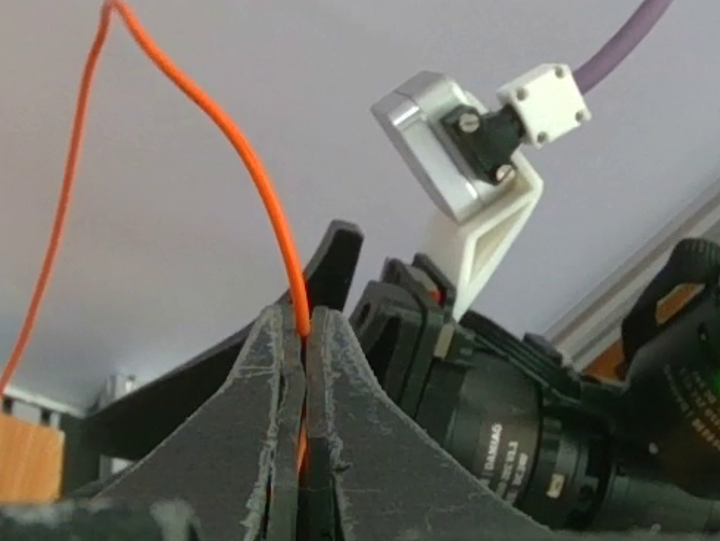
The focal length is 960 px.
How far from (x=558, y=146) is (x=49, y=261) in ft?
1.156

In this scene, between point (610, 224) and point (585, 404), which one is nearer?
point (585, 404)

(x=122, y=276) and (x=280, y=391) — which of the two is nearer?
(x=280, y=391)

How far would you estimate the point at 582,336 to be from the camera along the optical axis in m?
0.777

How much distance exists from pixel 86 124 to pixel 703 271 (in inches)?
16.38

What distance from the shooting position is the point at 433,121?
0.279 meters

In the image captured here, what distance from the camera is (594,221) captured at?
28.02 inches

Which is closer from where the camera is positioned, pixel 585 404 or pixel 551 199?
pixel 585 404

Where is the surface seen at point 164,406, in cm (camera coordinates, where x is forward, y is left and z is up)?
(32.6, 6.7, -4.6)

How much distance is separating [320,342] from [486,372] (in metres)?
0.173

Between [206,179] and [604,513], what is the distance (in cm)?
40.4

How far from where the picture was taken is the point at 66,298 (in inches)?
27.07

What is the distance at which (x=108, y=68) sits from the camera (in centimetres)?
55.9

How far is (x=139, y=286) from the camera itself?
0.691m

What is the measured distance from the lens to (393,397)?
0.252 m

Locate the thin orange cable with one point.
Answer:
(224,121)

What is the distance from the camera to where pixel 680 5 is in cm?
59.4

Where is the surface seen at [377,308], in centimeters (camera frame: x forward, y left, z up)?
(25.0, -0.4, -1.0)
